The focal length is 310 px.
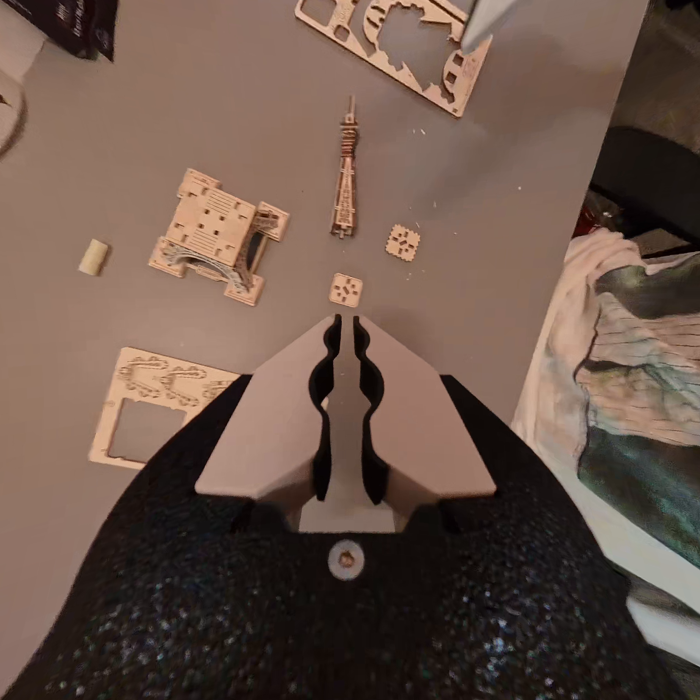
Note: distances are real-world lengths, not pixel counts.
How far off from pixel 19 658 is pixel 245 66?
48.9 cm

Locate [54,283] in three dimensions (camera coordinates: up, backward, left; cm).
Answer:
(4.9, -22.5, 22.0)

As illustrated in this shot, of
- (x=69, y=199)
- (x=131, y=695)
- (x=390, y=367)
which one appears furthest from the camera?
(x=69, y=199)

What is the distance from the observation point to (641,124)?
1200 mm

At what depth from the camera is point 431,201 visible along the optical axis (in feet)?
0.936

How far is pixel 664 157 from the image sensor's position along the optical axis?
37.5cm

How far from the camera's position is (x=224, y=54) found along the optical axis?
0.807 ft

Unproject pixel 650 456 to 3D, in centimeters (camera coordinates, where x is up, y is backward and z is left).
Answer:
(-8.9, -25.5, -25.0)

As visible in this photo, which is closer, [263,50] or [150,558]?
[150,558]

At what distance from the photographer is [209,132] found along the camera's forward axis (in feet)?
0.805

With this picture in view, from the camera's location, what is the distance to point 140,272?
23.7 cm

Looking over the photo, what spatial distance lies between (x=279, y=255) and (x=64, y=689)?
0.254 m

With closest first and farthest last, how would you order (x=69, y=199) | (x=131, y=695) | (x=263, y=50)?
(x=131, y=695), (x=69, y=199), (x=263, y=50)

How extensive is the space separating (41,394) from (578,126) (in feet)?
1.775

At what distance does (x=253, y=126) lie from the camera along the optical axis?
0.826ft

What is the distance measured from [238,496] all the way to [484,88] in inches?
15.48

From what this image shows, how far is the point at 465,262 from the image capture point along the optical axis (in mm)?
294

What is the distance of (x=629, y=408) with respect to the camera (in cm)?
27.9

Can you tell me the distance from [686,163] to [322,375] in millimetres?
562

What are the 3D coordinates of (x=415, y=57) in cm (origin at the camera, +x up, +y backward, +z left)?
(26.5, -27.9, -5.9)

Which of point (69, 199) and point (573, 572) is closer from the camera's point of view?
point (573, 572)

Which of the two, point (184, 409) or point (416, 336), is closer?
point (184, 409)
